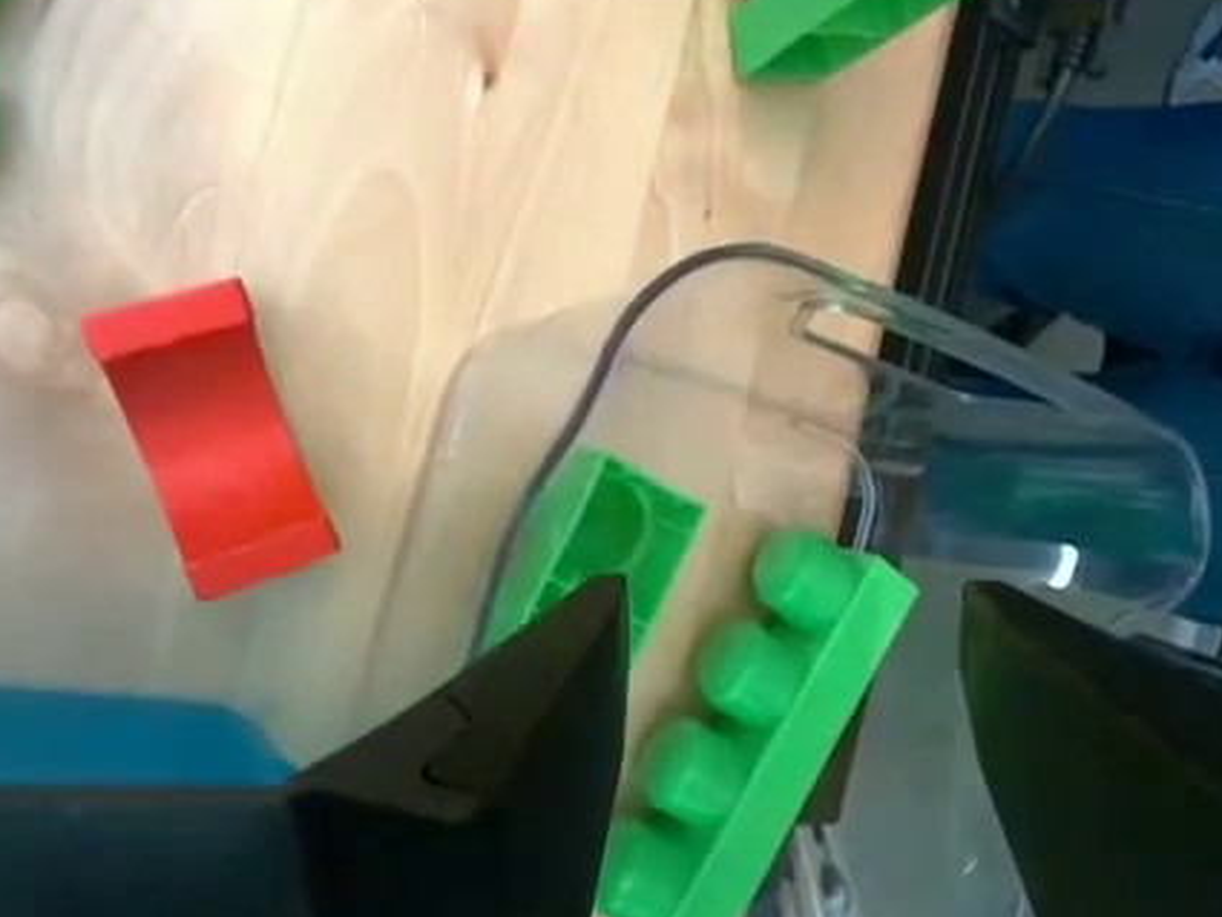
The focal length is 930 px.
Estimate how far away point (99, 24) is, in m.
0.190
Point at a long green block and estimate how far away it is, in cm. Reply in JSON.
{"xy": [751, 754], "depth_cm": 26.1}
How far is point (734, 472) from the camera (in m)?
0.280
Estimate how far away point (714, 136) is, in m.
0.264
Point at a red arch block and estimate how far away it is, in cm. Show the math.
Position in the image: (205, 435)
Endpoints: (159, 297), (264, 580)
Apparent span = sqrt((264 - 159)^2 + (580 - 297)^2) = 302 px
True span ≈ 5.9 cm
Depth = focal length * true span / apparent span = 930 * 5.9 / 302 = 18.2 cm
